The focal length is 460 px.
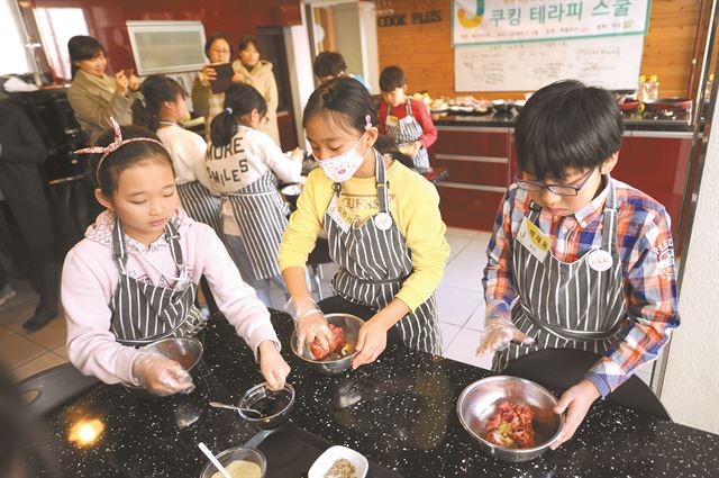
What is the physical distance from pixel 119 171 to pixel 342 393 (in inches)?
34.0

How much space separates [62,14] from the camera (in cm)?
447

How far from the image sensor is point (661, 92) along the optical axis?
17.8ft

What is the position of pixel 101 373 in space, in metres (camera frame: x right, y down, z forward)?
(-0.69, 0.36, 1.24)

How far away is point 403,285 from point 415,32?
6.18 meters

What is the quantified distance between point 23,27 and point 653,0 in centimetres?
646

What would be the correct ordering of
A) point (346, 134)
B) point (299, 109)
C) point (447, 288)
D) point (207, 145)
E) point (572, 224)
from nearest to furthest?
1. point (572, 224)
2. point (346, 134)
3. point (207, 145)
4. point (447, 288)
5. point (299, 109)

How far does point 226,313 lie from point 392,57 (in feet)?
21.2

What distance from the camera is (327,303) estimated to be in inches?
68.1

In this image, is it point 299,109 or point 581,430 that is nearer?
point 581,430

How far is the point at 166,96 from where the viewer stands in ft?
9.43

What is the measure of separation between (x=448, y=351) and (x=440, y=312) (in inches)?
18.9

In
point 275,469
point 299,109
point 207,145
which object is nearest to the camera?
point 275,469

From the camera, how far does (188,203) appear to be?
321cm

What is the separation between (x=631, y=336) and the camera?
1.10 metres

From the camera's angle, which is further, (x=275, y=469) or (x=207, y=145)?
(x=207, y=145)

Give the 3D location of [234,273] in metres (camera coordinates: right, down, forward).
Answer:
(-0.42, 0.12, 1.55)

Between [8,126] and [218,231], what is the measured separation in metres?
1.63

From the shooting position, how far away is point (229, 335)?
1.52m

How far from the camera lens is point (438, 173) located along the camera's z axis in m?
3.35

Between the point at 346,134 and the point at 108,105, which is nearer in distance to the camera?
the point at 346,134

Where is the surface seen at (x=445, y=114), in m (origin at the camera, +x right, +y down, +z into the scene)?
(0.86, -1.25, 4.63)

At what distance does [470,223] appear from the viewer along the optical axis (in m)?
4.70
